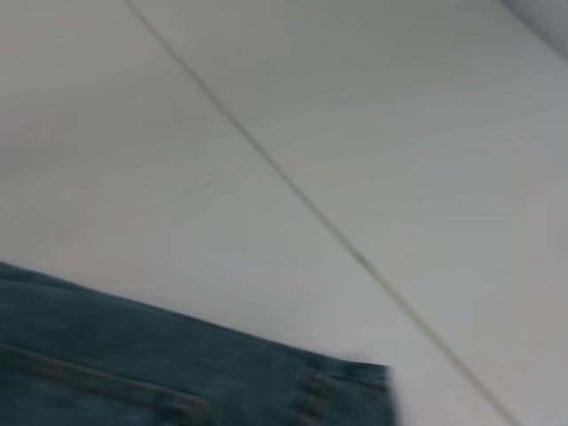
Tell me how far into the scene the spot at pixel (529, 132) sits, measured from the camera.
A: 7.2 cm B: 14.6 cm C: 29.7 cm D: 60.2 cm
D: 60.2 cm
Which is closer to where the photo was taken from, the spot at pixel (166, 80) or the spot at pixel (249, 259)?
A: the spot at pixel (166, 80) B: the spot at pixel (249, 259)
B: the spot at pixel (249, 259)
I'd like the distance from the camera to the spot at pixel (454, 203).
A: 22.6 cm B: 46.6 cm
B: 46.6 cm
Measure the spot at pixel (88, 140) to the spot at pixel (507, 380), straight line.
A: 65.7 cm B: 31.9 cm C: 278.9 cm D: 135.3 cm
B: 31.9 cm
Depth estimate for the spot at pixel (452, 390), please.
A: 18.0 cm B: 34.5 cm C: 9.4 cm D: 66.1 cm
B: 34.5 cm
